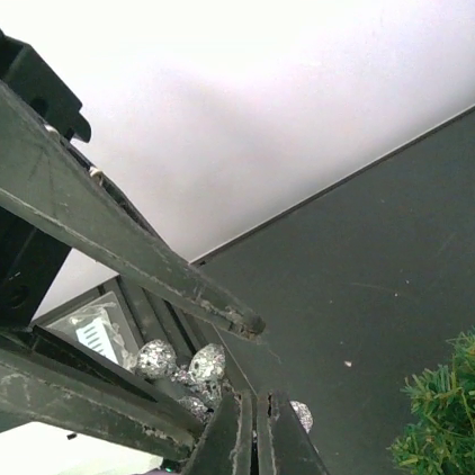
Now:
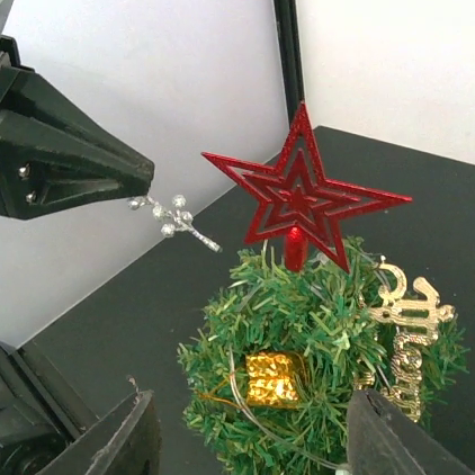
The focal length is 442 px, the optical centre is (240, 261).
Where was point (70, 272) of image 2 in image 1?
[225, 212]
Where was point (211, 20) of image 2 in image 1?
out of view
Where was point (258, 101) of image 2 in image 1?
[464, 45]
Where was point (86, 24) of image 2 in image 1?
out of view
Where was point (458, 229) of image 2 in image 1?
out of view
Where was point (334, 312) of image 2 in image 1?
out of view
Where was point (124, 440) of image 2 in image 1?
on the gripper
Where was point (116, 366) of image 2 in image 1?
[267, 326]
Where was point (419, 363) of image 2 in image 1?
out of view
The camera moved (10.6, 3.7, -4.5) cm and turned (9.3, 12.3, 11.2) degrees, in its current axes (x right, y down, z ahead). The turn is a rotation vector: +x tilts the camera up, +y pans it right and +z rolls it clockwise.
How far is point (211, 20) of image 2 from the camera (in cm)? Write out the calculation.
Match in image 1: out of view, so can't triangulate
Estimated depth ≈ 72.5 cm
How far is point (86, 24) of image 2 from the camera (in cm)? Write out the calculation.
Match in image 1: out of view, so can't triangulate
Estimated depth ≈ 59.2 cm
